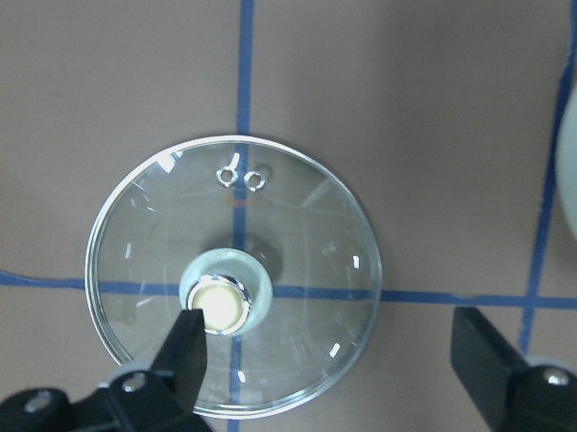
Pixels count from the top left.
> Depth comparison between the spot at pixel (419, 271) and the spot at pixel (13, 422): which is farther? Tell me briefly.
Looks like the spot at pixel (419, 271).
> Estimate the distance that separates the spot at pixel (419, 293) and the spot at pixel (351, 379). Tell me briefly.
roughly 9.4 cm
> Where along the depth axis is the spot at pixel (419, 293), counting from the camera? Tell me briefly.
Depth: 35.7 cm.
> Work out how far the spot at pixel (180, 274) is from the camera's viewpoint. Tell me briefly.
The spot at pixel (180, 274) sits about 36.4 cm away.
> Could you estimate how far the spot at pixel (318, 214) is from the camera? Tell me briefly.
Somewhere near 35.0 cm.
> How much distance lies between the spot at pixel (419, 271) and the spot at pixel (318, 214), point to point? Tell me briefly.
About 9.4 cm, straight-line.
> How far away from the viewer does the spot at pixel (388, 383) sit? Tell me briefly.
It's roughly 37.2 cm from the lens.
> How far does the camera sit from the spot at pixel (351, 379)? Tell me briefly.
Close to 37.4 cm.
